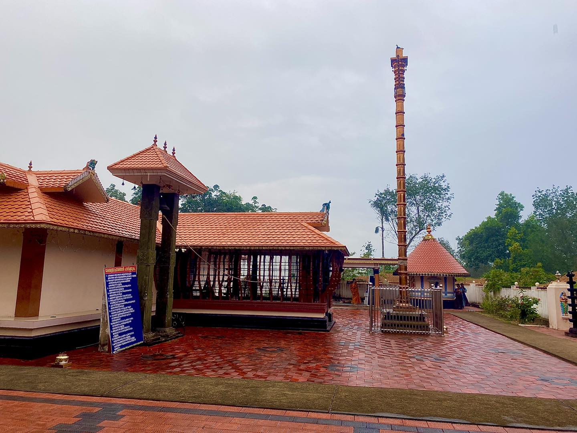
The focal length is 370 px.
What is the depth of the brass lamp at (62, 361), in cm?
617.2
